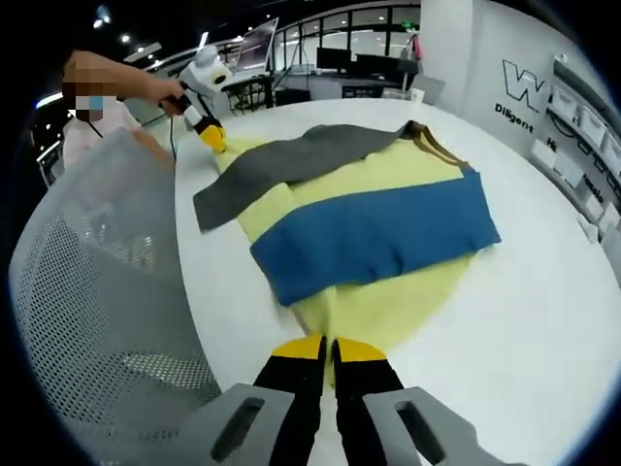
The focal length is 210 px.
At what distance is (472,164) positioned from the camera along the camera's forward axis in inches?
13.63

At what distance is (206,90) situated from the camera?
241mm

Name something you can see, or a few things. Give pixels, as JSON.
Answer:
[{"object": "grey mesh chair", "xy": [87, 320]}]

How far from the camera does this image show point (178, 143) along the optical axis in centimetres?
42.7

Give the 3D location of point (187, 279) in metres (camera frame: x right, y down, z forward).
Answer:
(-0.129, 0.035, 0.165)

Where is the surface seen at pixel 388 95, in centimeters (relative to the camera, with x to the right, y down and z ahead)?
(74.1, -164.0, 177.5)

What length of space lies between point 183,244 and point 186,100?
0.24 meters

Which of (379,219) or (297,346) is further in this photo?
(379,219)

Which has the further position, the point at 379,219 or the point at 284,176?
the point at 284,176

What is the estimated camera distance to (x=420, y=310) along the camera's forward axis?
0.487ft

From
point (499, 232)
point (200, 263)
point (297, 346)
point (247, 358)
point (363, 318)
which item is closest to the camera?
point (297, 346)

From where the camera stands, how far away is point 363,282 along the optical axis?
0.544 ft

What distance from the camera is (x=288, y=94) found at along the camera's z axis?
2.14 m

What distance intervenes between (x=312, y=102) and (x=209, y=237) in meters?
0.66

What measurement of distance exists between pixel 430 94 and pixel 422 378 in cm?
246.9

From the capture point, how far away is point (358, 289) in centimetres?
16.2

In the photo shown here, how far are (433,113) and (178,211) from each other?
976 millimetres

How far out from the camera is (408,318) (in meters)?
0.14
